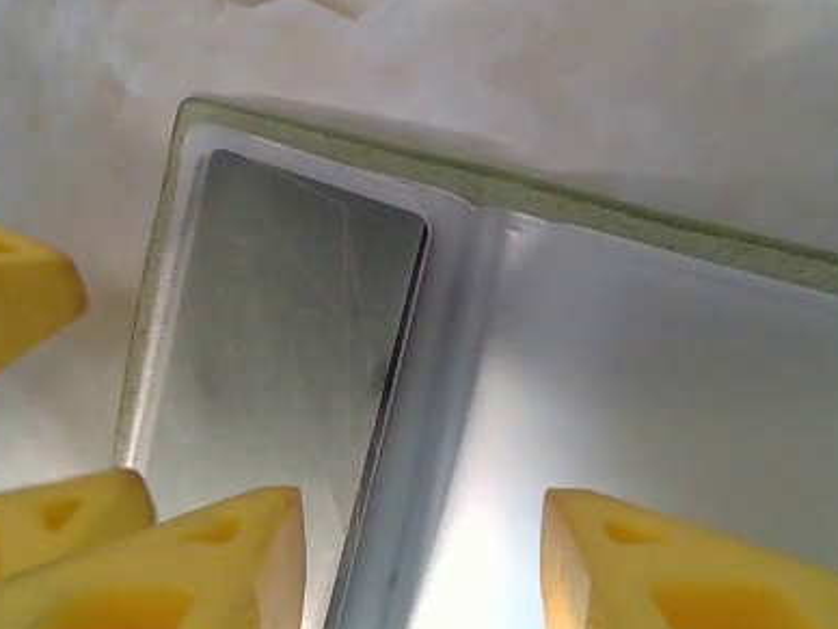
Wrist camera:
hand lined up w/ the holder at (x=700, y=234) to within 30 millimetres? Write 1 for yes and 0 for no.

0

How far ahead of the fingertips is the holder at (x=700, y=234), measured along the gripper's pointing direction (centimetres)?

4.2 centimetres in the pointing direction.

